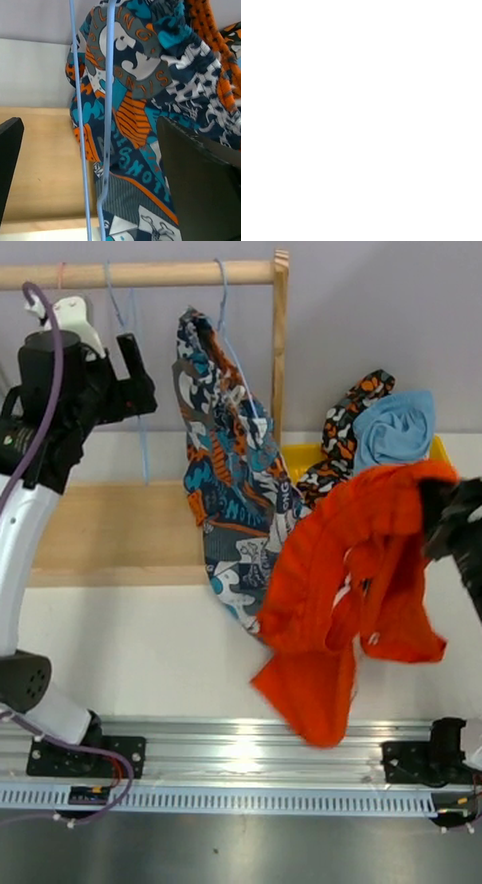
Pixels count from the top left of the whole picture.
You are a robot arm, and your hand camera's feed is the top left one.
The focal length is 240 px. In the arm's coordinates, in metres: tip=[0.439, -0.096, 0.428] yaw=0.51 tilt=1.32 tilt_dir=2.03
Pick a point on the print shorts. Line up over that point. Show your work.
Print shorts: pixel (164, 80)
Spot straight below the gripper: (59, 185)
Offset right in the picture ≈ 0.099 m
Offset up in the picture ≈ 0.088 m
Picture right, in the arm's axes = (cos(yaw), sin(yaw)) = (cos(0.51), sin(0.51)) = (0.873, 0.488)
Picture up, in the arm's axes = (-sin(yaw), cos(yaw)) = (-0.488, 0.873)
Move = offset right × picture right + offset up × picture up = 0.099 × (0.873, 0.488) + 0.088 × (-0.488, 0.873) = (0.043, 0.125) m
Goal = tip + move = (0.439, -0.096) + (0.043, 0.125) = (0.482, 0.029) m
Distance to move = √(0.043² + 0.125²) = 0.132 m
Lined up before the move (within 0.02 m)? 0.132 ≥ 0.02, so no
